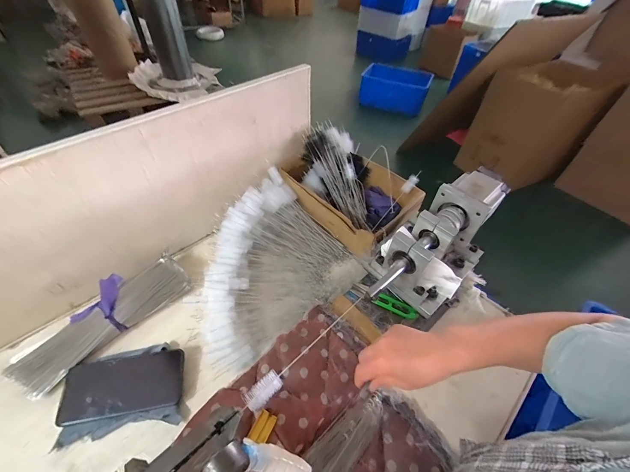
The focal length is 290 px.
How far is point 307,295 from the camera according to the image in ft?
1.755

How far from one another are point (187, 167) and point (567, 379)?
59.5cm

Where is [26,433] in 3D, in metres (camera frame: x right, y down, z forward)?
(-0.400, 0.274, 0.396)

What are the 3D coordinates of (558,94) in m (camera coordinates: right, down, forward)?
(1.374, -0.801, 1.612)

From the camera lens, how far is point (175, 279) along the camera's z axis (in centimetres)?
51.5

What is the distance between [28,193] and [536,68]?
2302mm

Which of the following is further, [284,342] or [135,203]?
[135,203]

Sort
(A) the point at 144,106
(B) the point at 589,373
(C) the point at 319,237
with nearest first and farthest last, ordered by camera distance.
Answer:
(B) the point at 589,373 < (C) the point at 319,237 < (A) the point at 144,106

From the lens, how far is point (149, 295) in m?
0.504

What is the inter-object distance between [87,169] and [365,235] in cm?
44.8

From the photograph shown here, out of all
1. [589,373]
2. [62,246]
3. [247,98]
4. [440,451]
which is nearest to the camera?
[589,373]

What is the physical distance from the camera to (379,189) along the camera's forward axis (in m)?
0.688

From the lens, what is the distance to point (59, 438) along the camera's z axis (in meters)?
0.381

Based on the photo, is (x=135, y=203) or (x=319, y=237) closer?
(x=135, y=203)

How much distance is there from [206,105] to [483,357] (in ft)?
1.772

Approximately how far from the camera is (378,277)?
0.501m

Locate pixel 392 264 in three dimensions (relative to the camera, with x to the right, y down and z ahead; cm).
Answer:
(12.2, 4.4, 45.2)

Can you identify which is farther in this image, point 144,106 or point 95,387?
point 144,106

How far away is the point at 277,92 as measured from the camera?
0.562m

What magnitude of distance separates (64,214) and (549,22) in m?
1.963

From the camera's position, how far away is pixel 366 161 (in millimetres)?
691

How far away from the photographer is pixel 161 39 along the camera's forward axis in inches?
88.22

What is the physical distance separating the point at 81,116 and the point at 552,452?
113.28 inches
